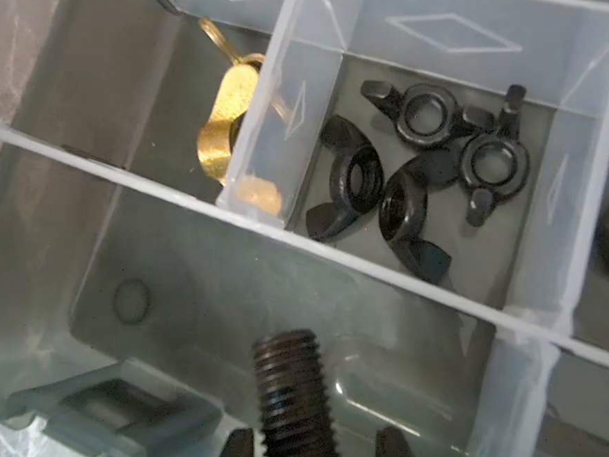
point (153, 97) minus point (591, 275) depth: 42 millimetres
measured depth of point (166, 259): 172 millimetres
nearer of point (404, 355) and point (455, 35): point (455, 35)
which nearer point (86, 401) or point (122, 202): point (86, 401)
